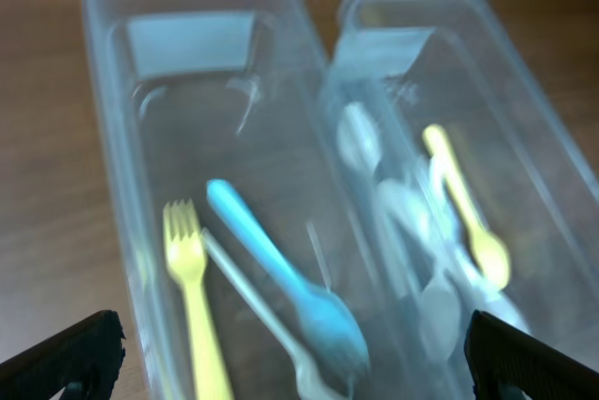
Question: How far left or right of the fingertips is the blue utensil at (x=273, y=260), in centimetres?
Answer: Left 1.6 cm.

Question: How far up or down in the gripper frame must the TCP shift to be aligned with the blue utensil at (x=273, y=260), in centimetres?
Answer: Down 8.9 cm.

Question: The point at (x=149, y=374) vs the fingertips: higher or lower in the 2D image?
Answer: Lower.

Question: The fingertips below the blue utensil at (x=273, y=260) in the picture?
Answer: Yes.

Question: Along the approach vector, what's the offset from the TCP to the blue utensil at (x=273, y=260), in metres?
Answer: 0.156 m.

